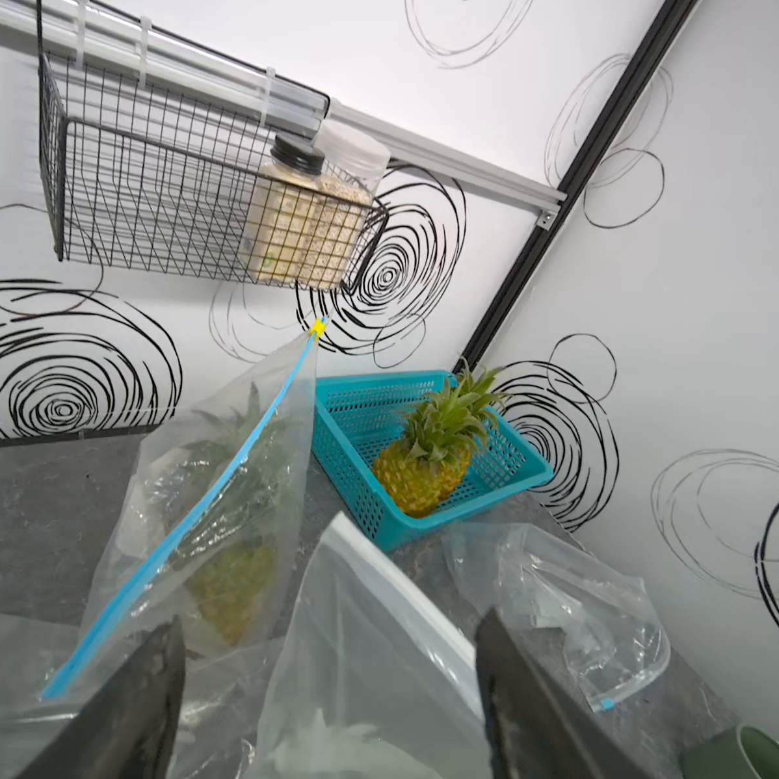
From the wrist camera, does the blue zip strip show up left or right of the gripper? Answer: Left.
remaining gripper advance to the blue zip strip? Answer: 92mm.
